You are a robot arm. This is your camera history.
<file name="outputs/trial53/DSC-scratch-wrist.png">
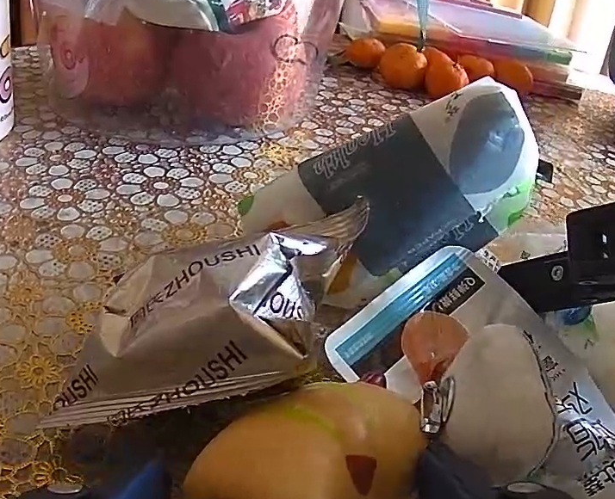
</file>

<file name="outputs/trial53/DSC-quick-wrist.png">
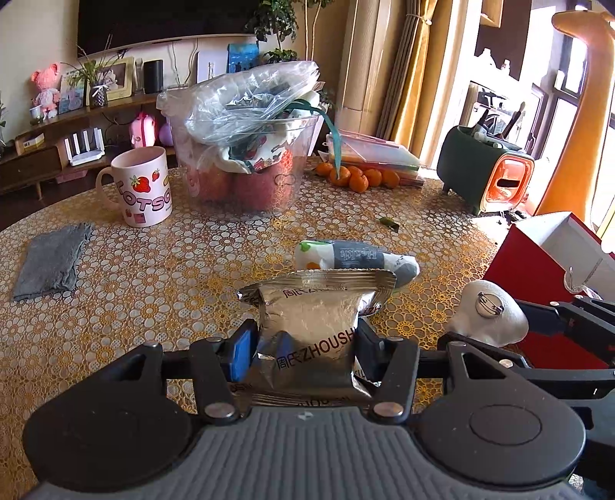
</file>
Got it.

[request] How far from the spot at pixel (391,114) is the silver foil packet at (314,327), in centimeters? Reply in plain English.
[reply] I'd say 168.7 cm.
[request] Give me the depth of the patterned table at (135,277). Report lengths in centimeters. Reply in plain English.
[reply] 28.9 cm from the camera.
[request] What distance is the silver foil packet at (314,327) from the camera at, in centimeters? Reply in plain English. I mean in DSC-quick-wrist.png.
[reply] Roughly 13.1 cm from the viewpoint.
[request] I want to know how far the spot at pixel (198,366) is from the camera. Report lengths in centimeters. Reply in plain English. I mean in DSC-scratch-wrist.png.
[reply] 16.4 cm.
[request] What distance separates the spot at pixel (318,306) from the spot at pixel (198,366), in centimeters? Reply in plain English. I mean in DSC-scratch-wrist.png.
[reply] Around 5.7 cm.
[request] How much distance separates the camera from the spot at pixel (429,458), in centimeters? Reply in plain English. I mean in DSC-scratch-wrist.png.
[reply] About 13.7 cm from the camera.
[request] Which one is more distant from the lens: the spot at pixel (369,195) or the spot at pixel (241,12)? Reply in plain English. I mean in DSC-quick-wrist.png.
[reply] Probably the spot at pixel (241,12).
